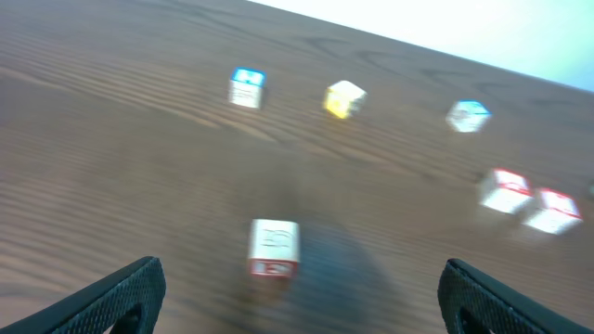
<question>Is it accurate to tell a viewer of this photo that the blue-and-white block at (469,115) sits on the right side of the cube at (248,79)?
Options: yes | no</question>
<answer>yes</answer>
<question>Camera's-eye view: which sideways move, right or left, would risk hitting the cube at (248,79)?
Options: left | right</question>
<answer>left</answer>
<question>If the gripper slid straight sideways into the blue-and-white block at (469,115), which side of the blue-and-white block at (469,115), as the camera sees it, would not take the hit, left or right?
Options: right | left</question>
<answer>right</answer>
